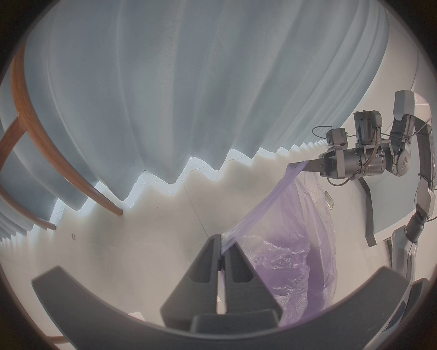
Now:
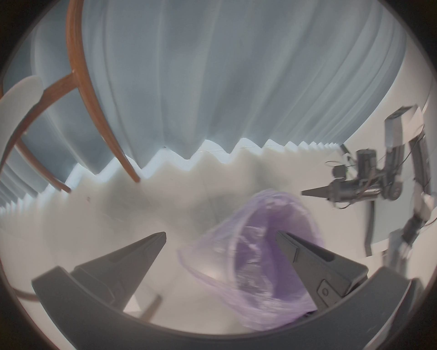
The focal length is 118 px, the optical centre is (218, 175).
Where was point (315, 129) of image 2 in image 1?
[306, 129]
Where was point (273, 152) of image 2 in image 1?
[264, 160]
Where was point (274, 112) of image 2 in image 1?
[263, 118]
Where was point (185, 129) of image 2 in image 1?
[163, 152]
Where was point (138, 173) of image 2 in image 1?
[119, 205]
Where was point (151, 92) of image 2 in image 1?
[116, 114]
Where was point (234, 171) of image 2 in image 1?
[225, 188]
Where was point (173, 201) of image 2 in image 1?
[161, 232]
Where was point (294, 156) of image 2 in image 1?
[287, 160]
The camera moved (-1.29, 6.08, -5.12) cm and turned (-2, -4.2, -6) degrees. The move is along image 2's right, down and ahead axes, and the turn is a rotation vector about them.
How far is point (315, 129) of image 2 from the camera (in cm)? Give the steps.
Same point in image 1: (306, 129)
Lens distortion: too large to triangulate
Depth by eye ≈ 64.3 cm
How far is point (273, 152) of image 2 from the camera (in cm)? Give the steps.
Same point in image 1: (264, 160)
Lens distortion: small
Corrected for the turn = (264, 160) rotated by (2, 4.2, 6) degrees = (276, 161)
Parallax in y = 161 − 152 = 9 px, too small to triangulate
Depth by eye ≈ 71.5 cm
